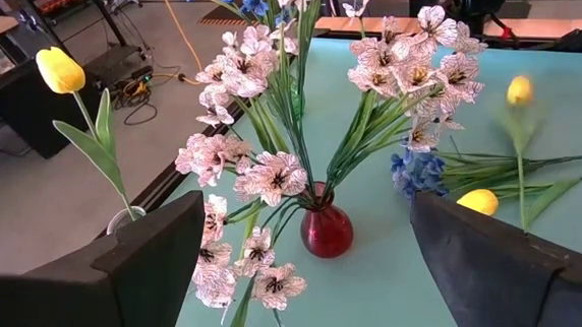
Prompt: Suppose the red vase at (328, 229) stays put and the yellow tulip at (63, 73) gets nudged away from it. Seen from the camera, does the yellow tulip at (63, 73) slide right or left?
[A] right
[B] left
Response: B

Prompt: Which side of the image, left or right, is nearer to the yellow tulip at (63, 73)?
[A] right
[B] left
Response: B

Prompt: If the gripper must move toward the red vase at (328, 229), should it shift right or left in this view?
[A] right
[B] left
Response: A

